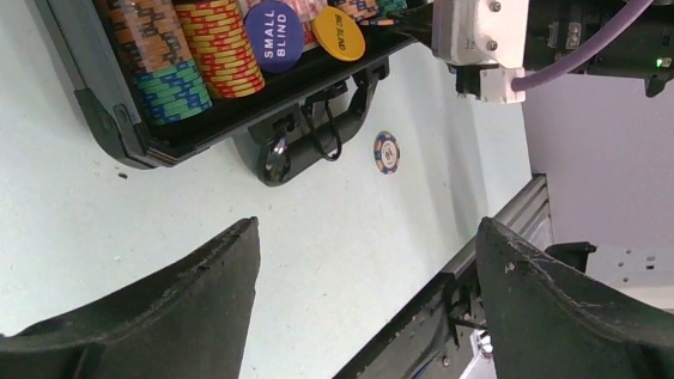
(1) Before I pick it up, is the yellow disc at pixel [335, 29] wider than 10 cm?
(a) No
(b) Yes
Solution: (a)
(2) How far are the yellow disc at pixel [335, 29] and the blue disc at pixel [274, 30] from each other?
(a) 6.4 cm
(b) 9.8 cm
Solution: (a)
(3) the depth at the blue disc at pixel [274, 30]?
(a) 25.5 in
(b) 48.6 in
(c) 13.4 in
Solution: (c)
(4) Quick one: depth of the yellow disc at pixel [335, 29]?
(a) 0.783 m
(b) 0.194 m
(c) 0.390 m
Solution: (c)
